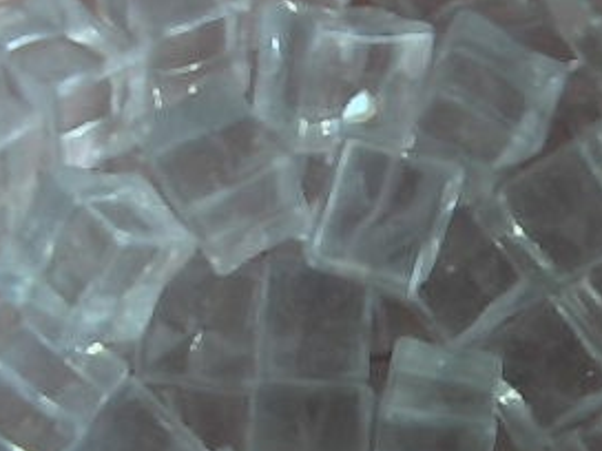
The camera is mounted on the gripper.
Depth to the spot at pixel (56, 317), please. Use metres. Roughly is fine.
Its depth is about 0.17 m.

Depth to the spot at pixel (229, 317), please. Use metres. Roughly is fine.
Its depth is about 0.18 m.

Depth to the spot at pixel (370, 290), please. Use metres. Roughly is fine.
Its depth is about 0.18 m.

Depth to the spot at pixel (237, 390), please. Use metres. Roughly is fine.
Its depth is about 0.18 m.

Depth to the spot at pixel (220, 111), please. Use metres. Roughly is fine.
Its depth is about 0.18 m.

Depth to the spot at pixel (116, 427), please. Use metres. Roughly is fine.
Its depth is about 0.18 m.

